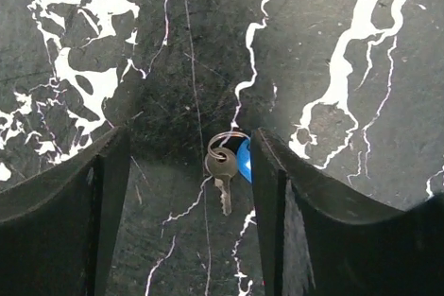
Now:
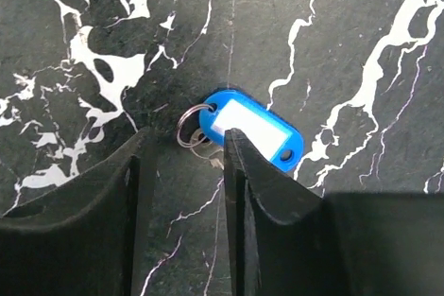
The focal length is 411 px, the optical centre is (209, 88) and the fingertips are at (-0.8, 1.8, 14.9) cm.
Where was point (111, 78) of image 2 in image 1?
[91, 90]
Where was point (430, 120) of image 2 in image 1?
[418, 114]
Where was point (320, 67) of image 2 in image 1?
[283, 67]
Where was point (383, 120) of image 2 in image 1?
[362, 117]
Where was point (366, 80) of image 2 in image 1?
[334, 77]
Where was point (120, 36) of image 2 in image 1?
[93, 54]
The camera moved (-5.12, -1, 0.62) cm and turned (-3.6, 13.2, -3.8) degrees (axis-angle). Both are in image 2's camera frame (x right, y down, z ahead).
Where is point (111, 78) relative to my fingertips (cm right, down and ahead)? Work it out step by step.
Same point in image 1: (91, 90)
Lens distortion: small
Corrected for the turn = (91, 90) rotated by (3.6, -13.2, 3.8) degrees = (-20, 51)
Parallax in x = -20 − 111 = -131 px
Pixels from centre = -20 − 209 = -229 px
Depth = (focal length × move right − pixels from centre × move ahead) ÷ parallax = (411 × (-5.12) − (-229) × 0.62) ÷ (-131) = (-2104.32 − (-141.98)) ÷ (-131) = -1962.34 ÷ (-131) = 15.0 cm
Right of the camera = (x − centre x) × depth ÷ focal length = (111 − 209) × 15.0 ÷ 411 = -3.6 cm
Down from the camera = (y − centre y) × depth ÷ focal length = (78 − 88) × 15.0 ÷ 411 = -0.4 cm
Offset = (right, down, depth) − fingertips = (-3.6, -0.4, 15.0) − (-0.8, 1.8, 14.9) = (-2.8, -2.2, 0.1) cm
Between the fingers? no
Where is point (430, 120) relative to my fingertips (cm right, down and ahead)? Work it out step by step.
Same point in image 1: (418, 114)
Lens distortion: small
Corrected for the turn = (418, 114) rotated by (3.6, -13.2, 3.8) degrees = (308, 97)
Parallax in x = 308 − 430 = -122 px
Pixels from centre = 308 − 209 = 99 px
Depth = (focal length × move right − pixels from centre × move ahead) ÷ parallax = (411 × (-5.12) − 99 × 0.62) ÷ (-122) = (-2104.32 − 61.38) ÷ (-122) = -2165.7 ÷ (-122) = 17.8 cm
Right of the camera = (x − centre x) × depth ÷ focal length = (430 − 209) × 17.8 ÷ 411 = 9.6 cm
Down from the camera = (y − centre y) × depth ÷ focal length = (120 − 88) × 17.8 ÷ 411 = 1.4 cm
Offset = (right, down, depth) − fingertips = (9.6, 1.4, 17.8) − (-0.8, 1.8, 14.9) = (10.4, -0.4, 2.9) cm
Between the fingers? no
